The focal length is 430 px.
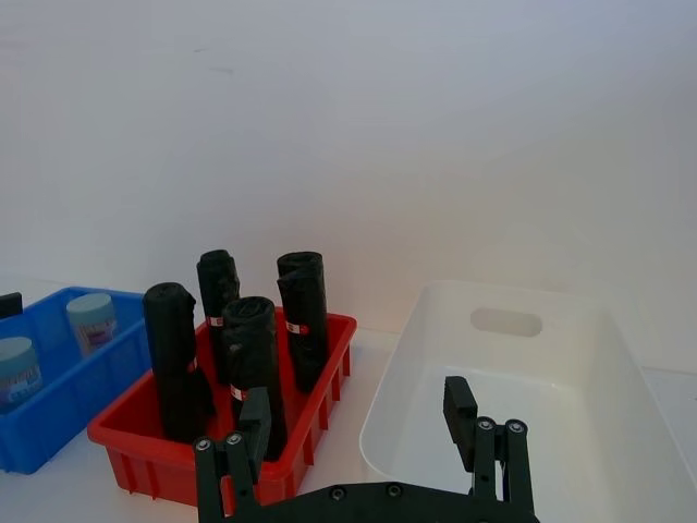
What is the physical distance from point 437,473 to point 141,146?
56.5 centimetres

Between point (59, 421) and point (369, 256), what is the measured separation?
1.267ft

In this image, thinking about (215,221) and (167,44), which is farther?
(215,221)

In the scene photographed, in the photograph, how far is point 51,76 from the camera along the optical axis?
0.61m

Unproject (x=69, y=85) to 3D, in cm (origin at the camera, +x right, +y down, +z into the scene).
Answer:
(-39.5, -25.1, 60.4)

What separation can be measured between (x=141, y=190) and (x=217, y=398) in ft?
1.14

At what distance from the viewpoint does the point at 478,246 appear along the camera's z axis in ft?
1.75

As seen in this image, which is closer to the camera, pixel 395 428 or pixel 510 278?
pixel 395 428

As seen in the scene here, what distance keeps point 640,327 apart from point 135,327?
600mm

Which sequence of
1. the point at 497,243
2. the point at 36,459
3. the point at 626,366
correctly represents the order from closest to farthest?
the point at 626,366
the point at 36,459
the point at 497,243

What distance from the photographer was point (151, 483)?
1.161 ft

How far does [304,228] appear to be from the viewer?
1.934 feet

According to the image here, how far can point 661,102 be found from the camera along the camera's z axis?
1.396 feet

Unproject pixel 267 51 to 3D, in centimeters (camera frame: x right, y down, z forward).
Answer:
(-9.6, -25.4, 51.5)

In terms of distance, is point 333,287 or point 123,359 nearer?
point 123,359

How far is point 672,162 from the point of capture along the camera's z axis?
44.1 centimetres

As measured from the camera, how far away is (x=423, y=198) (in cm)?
52.9

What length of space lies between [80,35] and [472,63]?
0.51 m

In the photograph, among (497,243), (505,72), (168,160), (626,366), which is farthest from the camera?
(168,160)

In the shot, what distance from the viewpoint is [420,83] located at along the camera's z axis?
1.578 feet

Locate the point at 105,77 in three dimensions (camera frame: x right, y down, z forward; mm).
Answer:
(-333, -254, 585)

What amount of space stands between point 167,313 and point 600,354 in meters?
0.41

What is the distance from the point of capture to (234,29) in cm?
51.6
